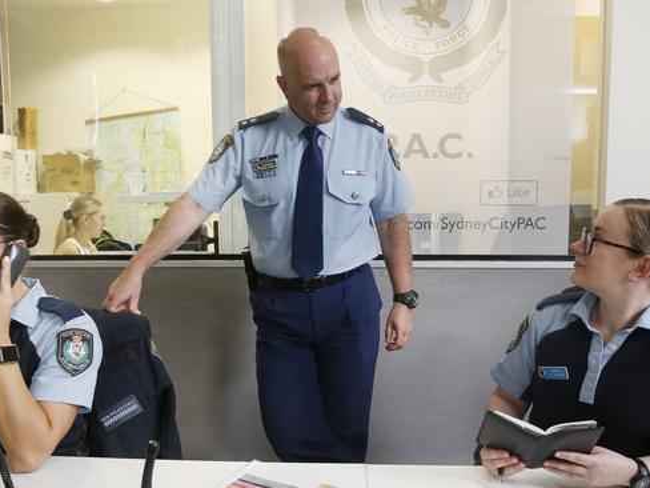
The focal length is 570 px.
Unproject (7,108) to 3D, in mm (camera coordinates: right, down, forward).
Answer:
(-1642, -699, 2934)

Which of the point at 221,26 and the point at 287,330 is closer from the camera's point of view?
the point at 287,330

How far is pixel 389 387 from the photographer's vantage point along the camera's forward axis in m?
2.67

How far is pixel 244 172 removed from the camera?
6.57 feet

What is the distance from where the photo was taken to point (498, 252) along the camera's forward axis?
2.67 meters

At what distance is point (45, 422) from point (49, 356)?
0.51 feet

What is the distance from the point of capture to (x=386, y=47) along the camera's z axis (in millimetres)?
2624

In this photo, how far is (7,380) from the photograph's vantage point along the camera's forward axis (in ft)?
3.72

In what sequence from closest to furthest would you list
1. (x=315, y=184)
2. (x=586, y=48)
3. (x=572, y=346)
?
(x=572, y=346) → (x=315, y=184) → (x=586, y=48)

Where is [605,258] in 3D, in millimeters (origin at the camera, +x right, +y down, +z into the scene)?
(629, 32, 1297)

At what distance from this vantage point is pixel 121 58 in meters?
2.79

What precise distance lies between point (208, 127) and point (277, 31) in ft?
1.80

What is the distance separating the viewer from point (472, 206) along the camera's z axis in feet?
8.80

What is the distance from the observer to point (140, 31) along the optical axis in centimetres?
277

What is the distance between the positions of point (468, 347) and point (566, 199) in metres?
0.82

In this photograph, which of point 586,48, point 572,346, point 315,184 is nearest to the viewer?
point 572,346

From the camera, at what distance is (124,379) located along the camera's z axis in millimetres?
1304

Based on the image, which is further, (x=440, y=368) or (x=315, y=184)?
(x=440, y=368)

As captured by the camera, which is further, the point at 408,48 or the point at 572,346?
the point at 408,48

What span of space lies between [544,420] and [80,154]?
247 cm

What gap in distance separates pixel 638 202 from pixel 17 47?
290 cm

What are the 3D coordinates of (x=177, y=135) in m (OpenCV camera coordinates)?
(-0.72, -0.53, 2.78)

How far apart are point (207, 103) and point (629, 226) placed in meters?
1.99
